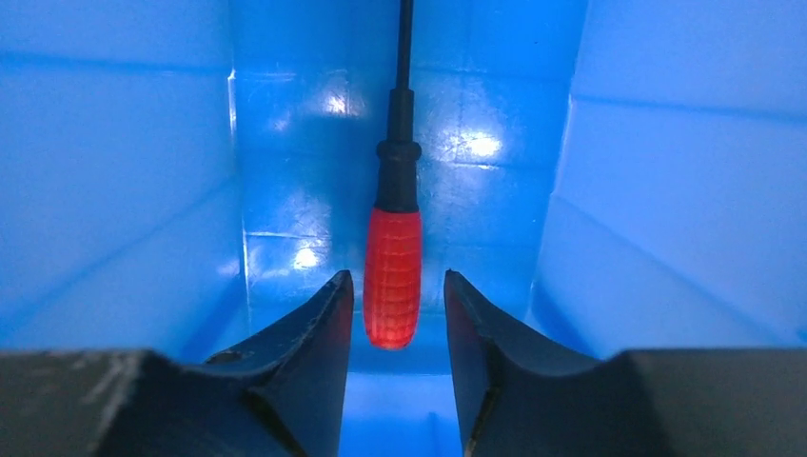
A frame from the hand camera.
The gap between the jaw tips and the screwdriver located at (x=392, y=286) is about 0.3 inches.
